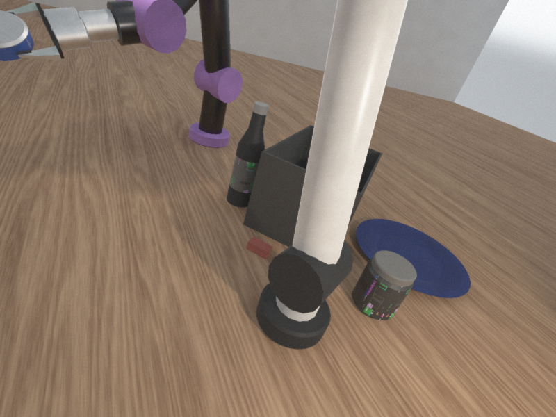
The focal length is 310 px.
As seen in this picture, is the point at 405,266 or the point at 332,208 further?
the point at 405,266

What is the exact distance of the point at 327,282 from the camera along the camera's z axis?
0.389m

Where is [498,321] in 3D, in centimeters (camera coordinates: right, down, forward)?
(43.8, 22.4, 62.4)

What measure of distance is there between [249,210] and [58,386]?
1.328 feet

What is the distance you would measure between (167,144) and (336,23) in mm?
709

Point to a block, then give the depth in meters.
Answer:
(259, 247), 0.591 meters

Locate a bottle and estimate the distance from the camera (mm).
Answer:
(247, 158), 661 mm

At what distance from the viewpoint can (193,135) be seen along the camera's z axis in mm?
954

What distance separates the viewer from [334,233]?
37.9 centimetres

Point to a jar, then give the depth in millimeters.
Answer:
(383, 285), 499 millimeters

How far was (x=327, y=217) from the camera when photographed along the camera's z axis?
0.367 m

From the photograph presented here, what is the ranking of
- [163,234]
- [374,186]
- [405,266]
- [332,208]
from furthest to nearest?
1. [374,186]
2. [163,234]
3. [405,266]
4. [332,208]

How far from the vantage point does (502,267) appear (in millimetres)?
818

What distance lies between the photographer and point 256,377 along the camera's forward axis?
0.399 metres

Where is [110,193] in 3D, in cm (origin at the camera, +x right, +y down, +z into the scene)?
(-34.0, -3.0, 63.8)

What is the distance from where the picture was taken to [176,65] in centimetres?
181.5

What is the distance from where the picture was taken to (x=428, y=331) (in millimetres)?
548

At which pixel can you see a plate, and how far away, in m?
(420,252), 0.761 m

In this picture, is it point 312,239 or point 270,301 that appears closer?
point 312,239

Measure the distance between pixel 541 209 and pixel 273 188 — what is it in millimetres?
1355

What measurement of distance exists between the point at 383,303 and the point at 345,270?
0.438 feet
